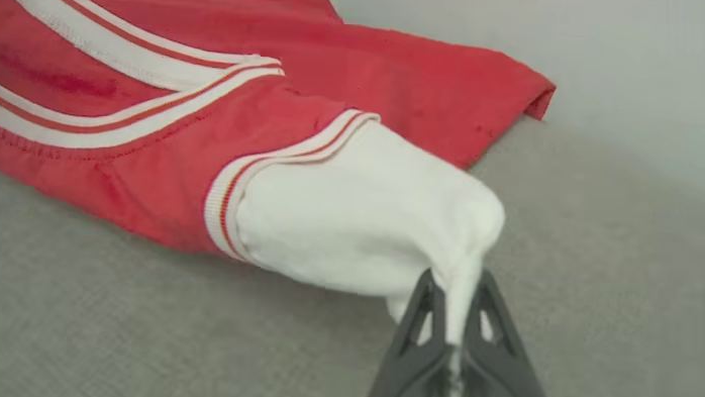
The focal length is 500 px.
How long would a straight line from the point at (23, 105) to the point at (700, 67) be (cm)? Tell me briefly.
Around 47.5 cm, point to point.
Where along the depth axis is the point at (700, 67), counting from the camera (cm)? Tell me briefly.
39.2 cm from the camera.
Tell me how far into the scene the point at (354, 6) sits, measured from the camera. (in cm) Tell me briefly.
The camera is 56.4 cm from the point at (354, 6).
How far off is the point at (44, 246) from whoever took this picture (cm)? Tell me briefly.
The camera is 23.9 cm from the point at (44, 246).
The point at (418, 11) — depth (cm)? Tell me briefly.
The camera is 52.3 cm from the point at (418, 11).
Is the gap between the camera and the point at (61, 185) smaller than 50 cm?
yes
